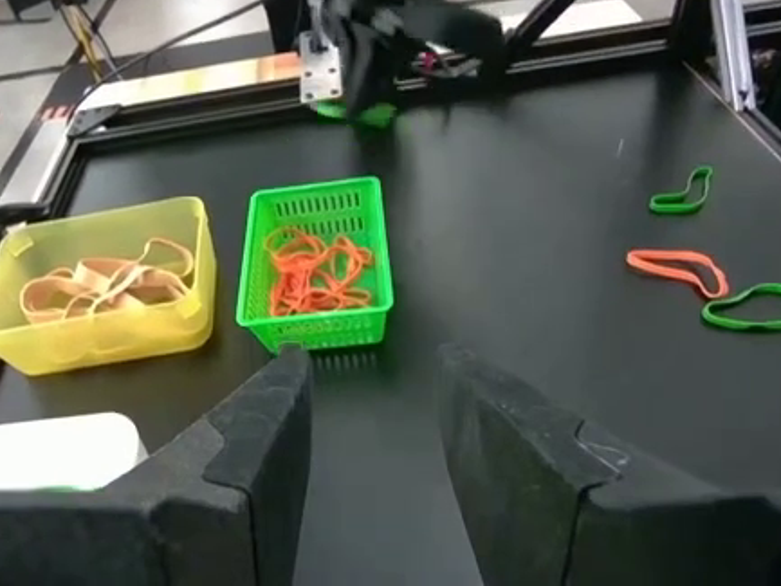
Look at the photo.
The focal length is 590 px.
[request] please estimate depth for the green basket at (327,208)
(Unit: centimetres) No need to be exact. Leave out the unit.
[reply] 53
[request] please estimate depth for the yellow basket at (114,336)
(Unit: centimetres) No need to be exact. Leave out the unit.
[reply] 46
[request] State whether the yellow basket at (114,336) appears left or right of the gripper.
[reply] left
[request] is it lined up with the green basket at (327,208) within 4 centimetres or not
Write 1 for yes and 0 for no.
[reply] 0
